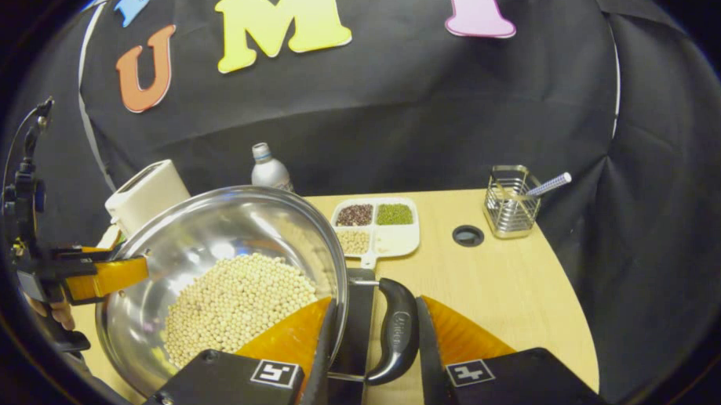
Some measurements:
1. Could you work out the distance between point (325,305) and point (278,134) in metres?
0.580
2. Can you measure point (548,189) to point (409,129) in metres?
0.365
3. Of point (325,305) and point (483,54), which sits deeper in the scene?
point (483,54)
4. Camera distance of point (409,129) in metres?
0.564
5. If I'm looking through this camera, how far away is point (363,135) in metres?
0.589
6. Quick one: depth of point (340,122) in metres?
0.575
